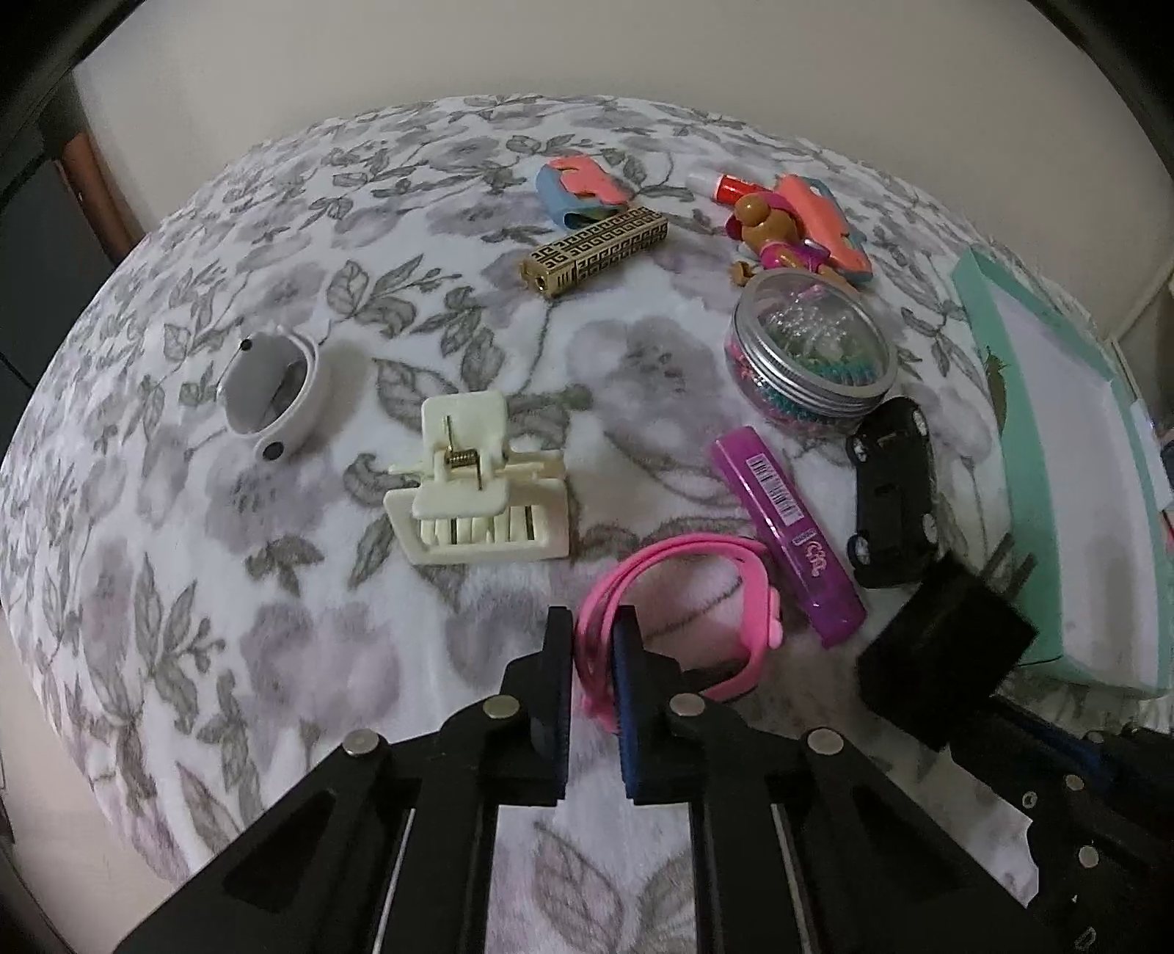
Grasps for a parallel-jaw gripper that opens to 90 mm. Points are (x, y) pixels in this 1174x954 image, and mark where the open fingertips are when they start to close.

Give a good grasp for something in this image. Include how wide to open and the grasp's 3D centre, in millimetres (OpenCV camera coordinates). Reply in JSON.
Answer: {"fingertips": [[750, 568], [818, 509]], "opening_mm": 36, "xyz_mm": [68, 11, 142]}

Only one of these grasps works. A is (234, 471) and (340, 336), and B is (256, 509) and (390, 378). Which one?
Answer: A

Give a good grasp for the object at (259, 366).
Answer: [[225, 460], [345, 340]]

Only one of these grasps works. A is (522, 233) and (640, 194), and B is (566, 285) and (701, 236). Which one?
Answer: A

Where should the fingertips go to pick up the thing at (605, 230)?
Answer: [[536, 227], [635, 203]]

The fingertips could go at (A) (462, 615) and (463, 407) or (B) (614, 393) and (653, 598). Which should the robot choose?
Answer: A

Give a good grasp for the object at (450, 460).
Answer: [[385, 516], [588, 523]]

